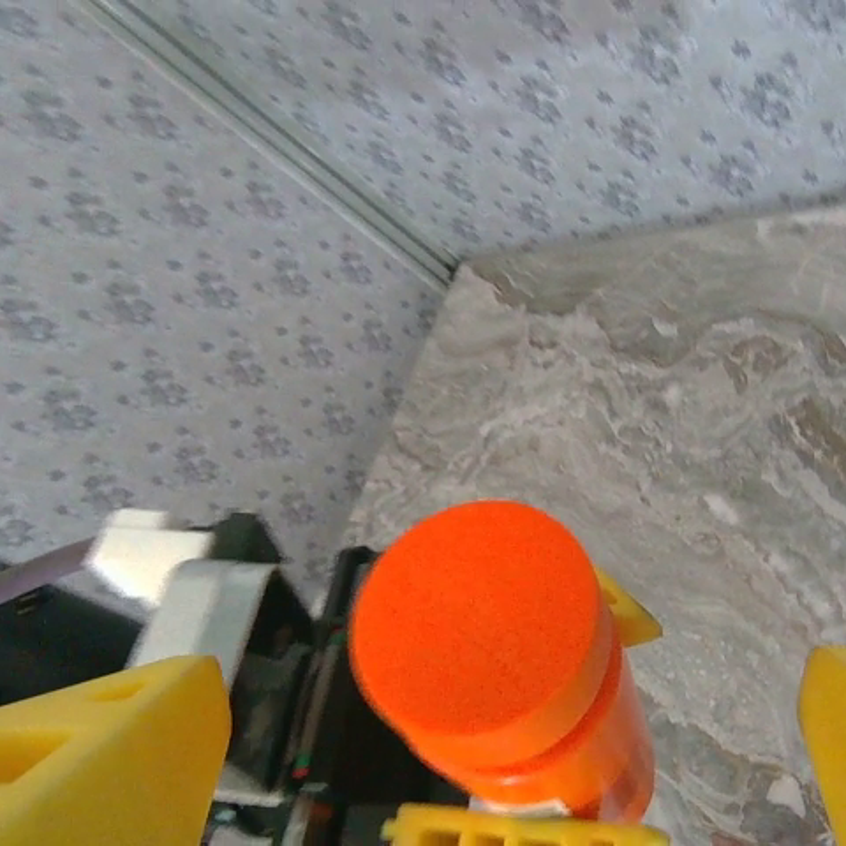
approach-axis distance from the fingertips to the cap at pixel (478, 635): 2.9 centimeters
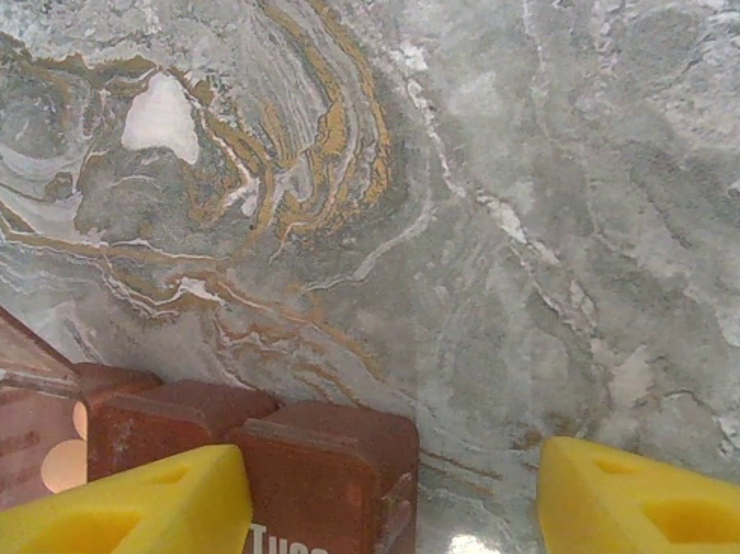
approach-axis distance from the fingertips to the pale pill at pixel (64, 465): 1.4 centimeters
